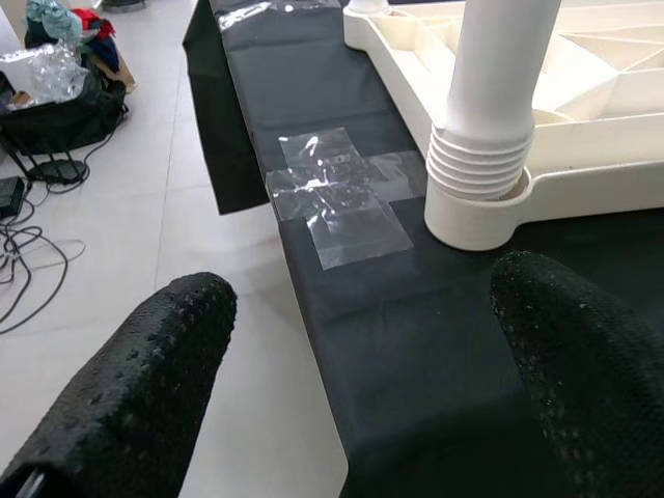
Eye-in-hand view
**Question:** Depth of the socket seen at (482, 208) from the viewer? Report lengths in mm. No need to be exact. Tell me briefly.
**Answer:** 224 millimeters, roughly.

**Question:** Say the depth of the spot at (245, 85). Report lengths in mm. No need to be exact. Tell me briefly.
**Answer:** Depth: 426 millimeters.

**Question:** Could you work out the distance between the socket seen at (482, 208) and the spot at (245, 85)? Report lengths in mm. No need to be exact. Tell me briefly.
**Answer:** roughly 301 millimeters

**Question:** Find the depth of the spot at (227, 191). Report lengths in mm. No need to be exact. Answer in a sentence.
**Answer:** It's roughly 1019 millimeters from the lens.

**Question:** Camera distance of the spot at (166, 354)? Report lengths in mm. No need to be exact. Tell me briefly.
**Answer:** Approximately 68 millimeters.

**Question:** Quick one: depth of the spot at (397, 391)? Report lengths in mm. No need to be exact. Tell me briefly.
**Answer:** Around 183 millimeters.

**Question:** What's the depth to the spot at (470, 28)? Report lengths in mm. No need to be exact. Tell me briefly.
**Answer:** Approximately 187 millimeters.

